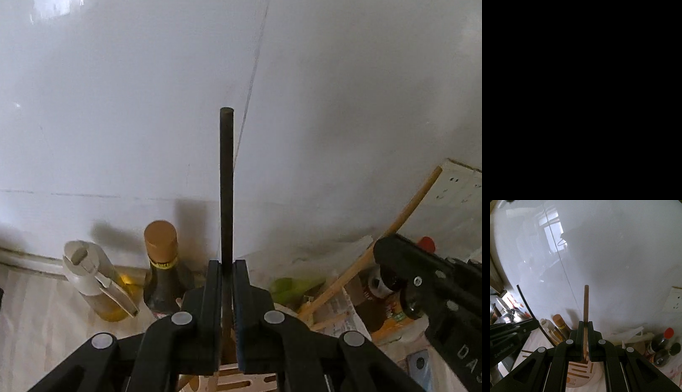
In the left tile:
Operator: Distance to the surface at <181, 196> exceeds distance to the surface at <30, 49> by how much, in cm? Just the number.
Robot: 13.6
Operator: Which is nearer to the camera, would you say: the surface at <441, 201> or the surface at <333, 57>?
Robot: surface at <333, 57>
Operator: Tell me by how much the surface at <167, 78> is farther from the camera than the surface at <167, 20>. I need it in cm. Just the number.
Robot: 3.2
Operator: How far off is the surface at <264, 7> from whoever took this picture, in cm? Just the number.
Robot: 12.3
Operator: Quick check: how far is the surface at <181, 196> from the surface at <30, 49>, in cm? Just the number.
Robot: 19.5
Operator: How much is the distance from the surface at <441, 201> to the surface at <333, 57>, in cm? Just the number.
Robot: 28.5
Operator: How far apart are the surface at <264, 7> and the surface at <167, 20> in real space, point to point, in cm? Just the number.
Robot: 5.9
